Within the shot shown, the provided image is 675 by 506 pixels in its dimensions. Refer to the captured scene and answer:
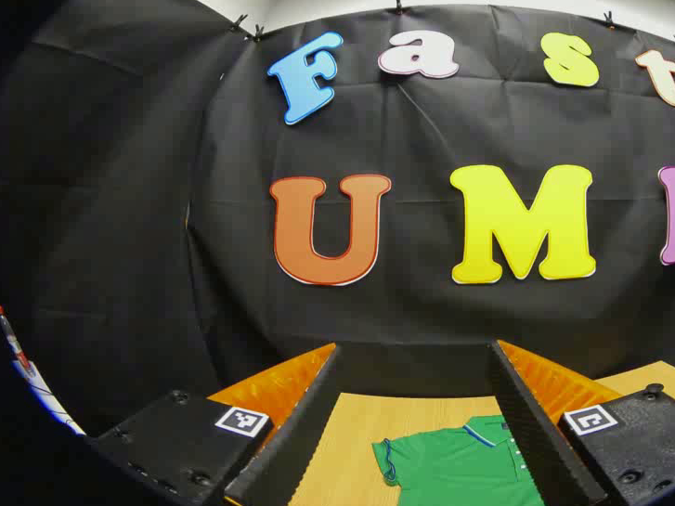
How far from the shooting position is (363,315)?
0.674m

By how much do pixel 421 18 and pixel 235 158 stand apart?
2.600ft

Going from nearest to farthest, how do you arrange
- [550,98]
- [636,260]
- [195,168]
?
[636,260]
[550,98]
[195,168]

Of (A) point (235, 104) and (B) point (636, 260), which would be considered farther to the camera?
(A) point (235, 104)

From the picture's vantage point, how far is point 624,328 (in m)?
0.442

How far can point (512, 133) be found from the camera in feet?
1.847

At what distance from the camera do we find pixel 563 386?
3.09 inches

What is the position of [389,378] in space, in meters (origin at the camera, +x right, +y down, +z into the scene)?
(0.106, 0.348, 0.660)

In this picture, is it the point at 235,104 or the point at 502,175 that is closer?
the point at 502,175

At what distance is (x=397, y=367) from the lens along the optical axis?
0.650 meters

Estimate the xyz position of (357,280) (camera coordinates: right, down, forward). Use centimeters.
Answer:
(4.5, 7.3, 68.2)

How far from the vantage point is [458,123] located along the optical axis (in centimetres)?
61.7

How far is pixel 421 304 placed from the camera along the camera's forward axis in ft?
2.062

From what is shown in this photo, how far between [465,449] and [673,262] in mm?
669

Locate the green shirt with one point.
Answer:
(462, 482)

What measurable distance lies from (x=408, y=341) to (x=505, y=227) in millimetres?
366

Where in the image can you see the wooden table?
(337, 463)

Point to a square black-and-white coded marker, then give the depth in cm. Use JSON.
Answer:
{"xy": [242, 421], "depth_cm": 7.6}

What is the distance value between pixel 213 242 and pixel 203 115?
0.450 m

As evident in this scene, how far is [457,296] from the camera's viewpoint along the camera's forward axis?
23.61 inches
